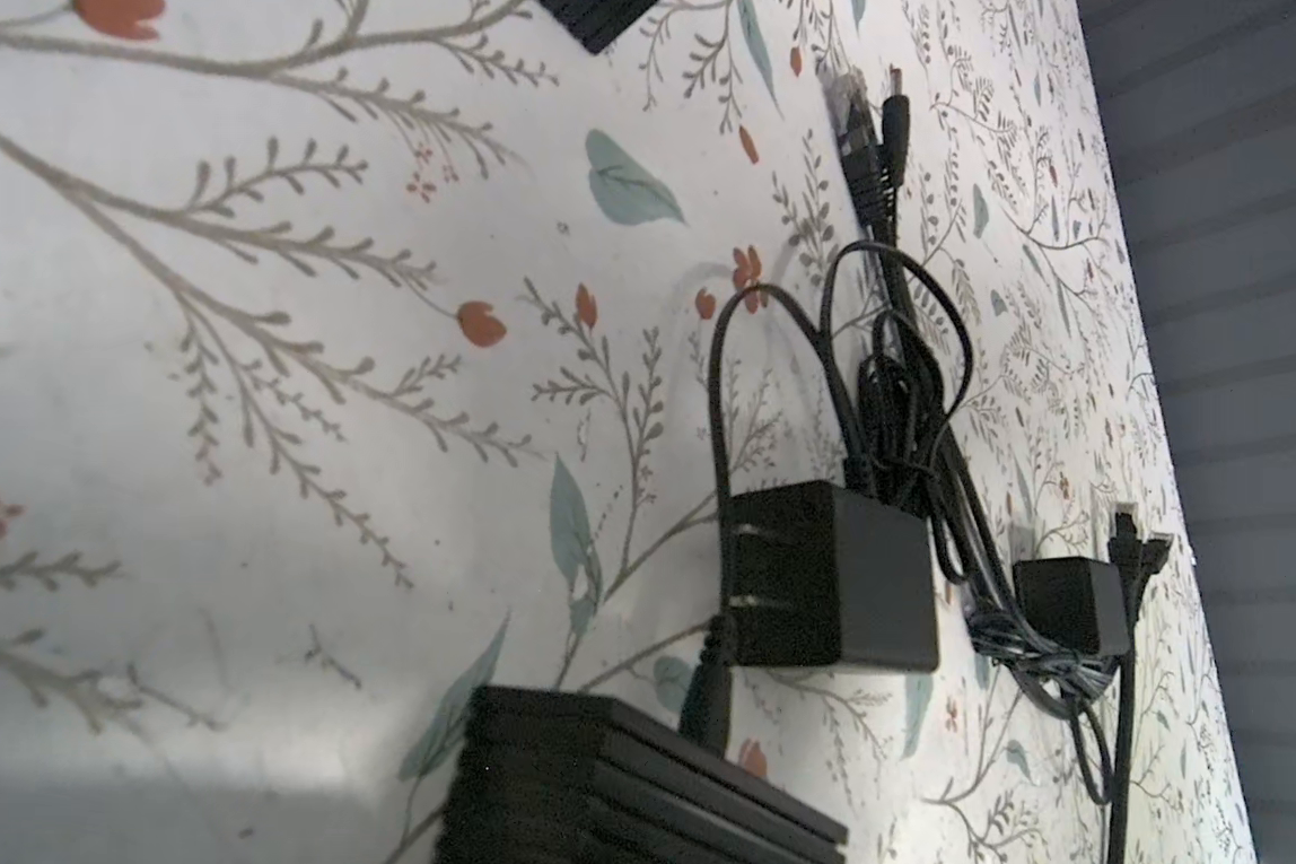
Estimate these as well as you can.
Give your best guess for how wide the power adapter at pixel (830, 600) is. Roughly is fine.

33 millimetres.

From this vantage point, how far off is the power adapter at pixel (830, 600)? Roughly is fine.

148 millimetres.

